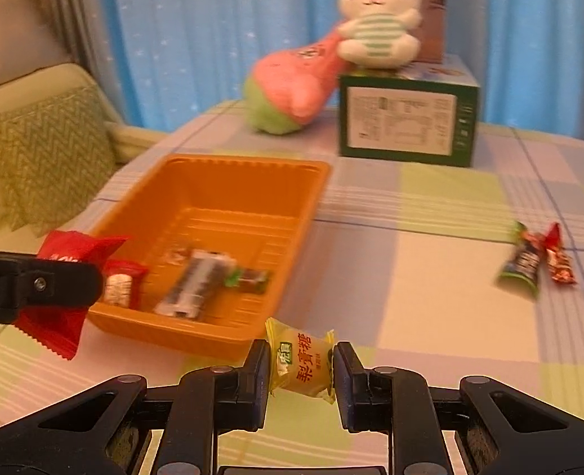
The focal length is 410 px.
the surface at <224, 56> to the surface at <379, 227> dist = 88.5 centimeters.
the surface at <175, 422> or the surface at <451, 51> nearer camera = The surface at <175, 422>.
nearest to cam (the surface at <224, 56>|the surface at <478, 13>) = The surface at <478, 13>.
